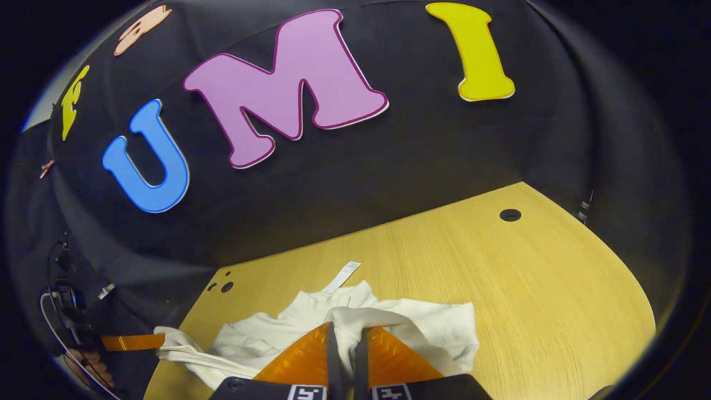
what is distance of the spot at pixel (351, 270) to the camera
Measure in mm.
547 mm
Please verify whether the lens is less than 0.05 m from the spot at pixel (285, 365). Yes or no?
no
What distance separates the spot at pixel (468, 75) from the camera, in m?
0.408 m
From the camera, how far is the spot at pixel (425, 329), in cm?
29.7 cm
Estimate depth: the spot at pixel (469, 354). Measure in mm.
222 mm
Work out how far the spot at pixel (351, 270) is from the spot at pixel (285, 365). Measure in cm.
48.7 cm
